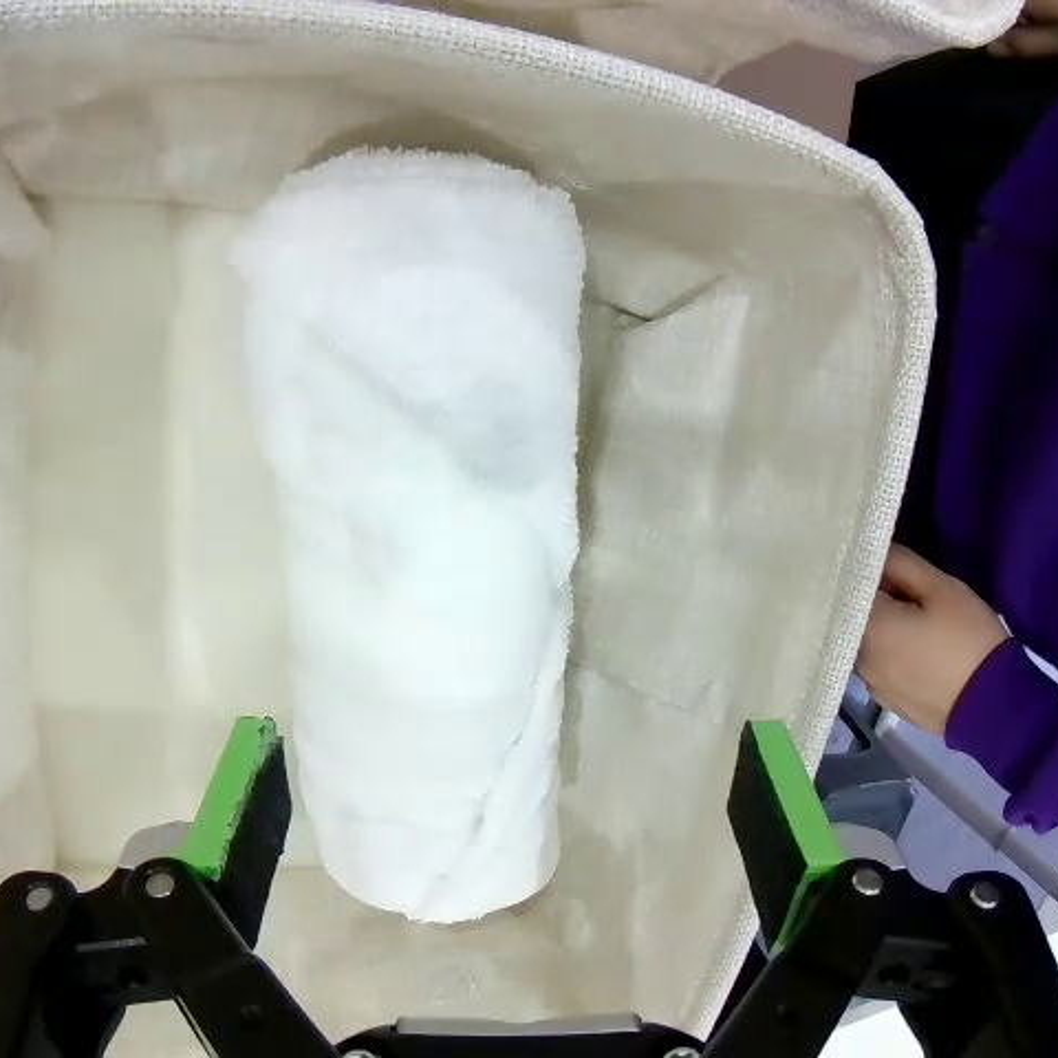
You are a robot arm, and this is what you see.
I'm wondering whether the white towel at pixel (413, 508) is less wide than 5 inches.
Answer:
Yes
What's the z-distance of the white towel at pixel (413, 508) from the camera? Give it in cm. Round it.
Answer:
Maybe 18 centimetres.
